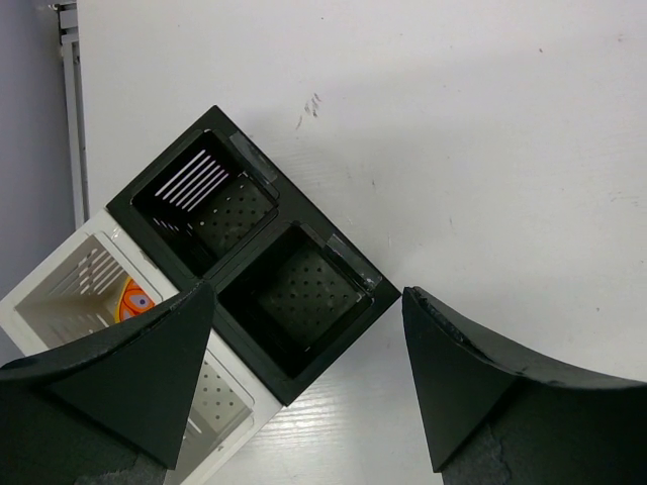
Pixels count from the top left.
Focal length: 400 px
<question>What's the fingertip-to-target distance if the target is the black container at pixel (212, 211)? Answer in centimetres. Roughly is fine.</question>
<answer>about 26 cm</answer>
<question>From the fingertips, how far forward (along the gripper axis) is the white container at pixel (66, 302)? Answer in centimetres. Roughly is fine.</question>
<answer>about 8 cm</answer>
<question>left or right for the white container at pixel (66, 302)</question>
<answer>left</answer>
